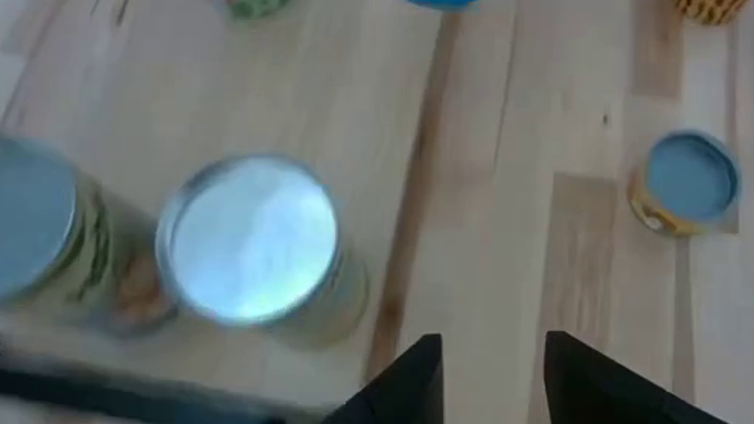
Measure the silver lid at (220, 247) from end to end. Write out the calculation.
Physical span ≈ 6.7 cm
Opposite edges: (158, 263), (336, 218)
Span in the image = sqrt((336 - 158)^2 + (263 - 218)^2) = 184 px
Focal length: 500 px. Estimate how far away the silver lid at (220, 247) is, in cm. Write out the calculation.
Depth = focal length * physical span / span in the image = 500 * 6.7 / 184 = 18.2 cm
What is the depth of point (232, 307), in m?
0.177
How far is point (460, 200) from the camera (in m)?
0.345
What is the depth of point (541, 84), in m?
0.373
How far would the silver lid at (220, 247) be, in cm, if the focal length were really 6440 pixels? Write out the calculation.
Depth = focal length * physical span / span in the image = 6440 * 6.7 / 184 = 234.5 cm
